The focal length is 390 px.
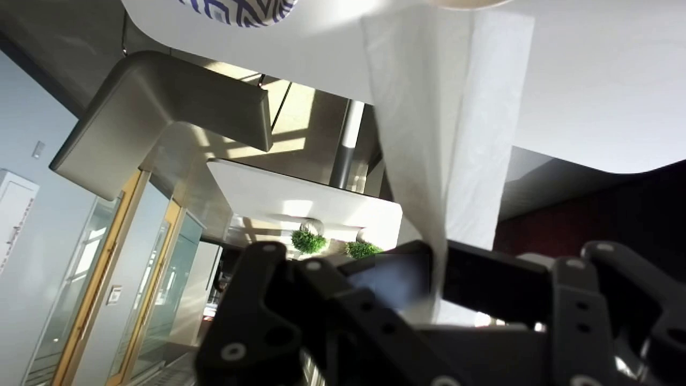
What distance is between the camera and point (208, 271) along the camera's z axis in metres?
6.380

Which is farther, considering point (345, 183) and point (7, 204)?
point (7, 204)

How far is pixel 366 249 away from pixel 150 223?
12.912 ft

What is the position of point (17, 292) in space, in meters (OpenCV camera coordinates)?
(-2.234, 0.665, 2.678)

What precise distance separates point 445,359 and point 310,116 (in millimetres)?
2297

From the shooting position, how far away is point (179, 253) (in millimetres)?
5629

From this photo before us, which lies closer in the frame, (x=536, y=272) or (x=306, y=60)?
(x=536, y=272)

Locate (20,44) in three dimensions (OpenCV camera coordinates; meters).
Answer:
(-1.973, -0.910, 2.384)

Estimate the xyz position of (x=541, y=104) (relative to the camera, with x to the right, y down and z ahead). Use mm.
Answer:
(235, -109, 473)

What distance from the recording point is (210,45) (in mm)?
529

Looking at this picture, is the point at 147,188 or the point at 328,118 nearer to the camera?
the point at 328,118

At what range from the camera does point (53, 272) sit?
301.9cm

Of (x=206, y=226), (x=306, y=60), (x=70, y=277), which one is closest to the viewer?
(x=306, y=60)

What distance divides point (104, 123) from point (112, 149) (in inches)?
5.25

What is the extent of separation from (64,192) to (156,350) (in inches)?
141.53

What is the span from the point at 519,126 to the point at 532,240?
1169 mm

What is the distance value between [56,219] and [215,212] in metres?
2.485

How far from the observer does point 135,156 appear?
148.1 centimetres

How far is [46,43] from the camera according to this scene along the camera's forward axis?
2.292m

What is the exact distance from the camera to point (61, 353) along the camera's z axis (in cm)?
343.1

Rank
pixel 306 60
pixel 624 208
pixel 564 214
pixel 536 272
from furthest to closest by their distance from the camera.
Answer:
pixel 564 214
pixel 624 208
pixel 306 60
pixel 536 272

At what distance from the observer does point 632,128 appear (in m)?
0.477

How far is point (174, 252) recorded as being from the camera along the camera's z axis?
5.449 m
